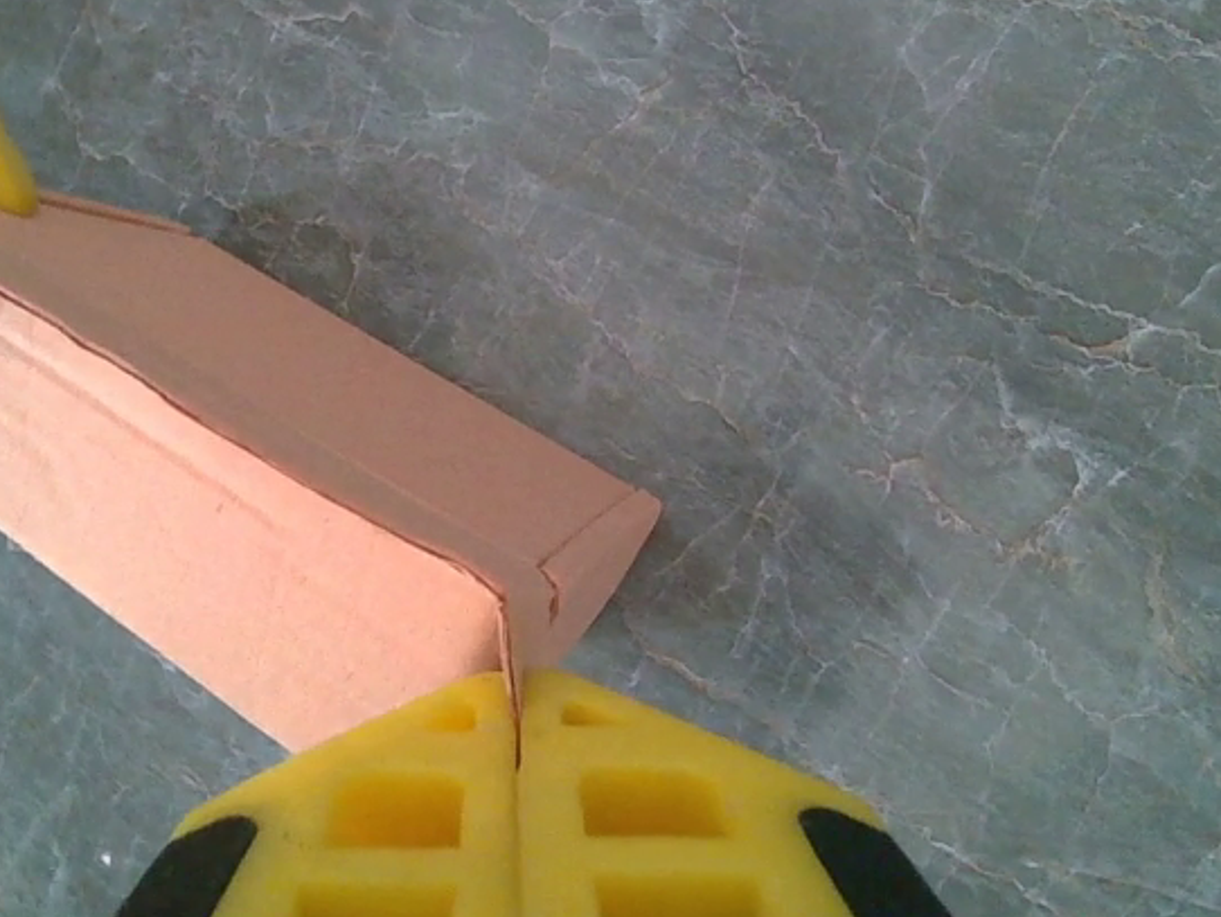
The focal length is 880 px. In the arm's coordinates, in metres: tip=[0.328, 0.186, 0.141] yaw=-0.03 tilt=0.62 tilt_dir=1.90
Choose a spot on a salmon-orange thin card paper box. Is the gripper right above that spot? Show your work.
Salmon-orange thin card paper box: pixel (321, 526)
Spot straight below the gripper: (642, 587)
Gap right in the image ≈ -0.030 m
Gap up in the image ≈ 0.019 m
Image right, in the arm's axes = (cos(yaw), sin(yaw)) = (cos(-0.03), sin(-0.03)) = (1.000, -0.030)
Image up, in the arm's axes = (-sin(yaw), cos(yaw)) = (0.030, 1.000)
Move = gap right · image right + gap up · image up = -0.030 · (1.000, -0.030) + 0.019 · (0.030, 1.000) = (-0.029, 0.020) m
New position = tip + move = (0.328, 0.186) + (-0.029, 0.020) = (0.299, 0.206) m
Distance to move = √((-0.029)² + 0.020²) = 0.035 m
Lined up (within 0.02 m)? 0.035 ≥ 0.02, so no
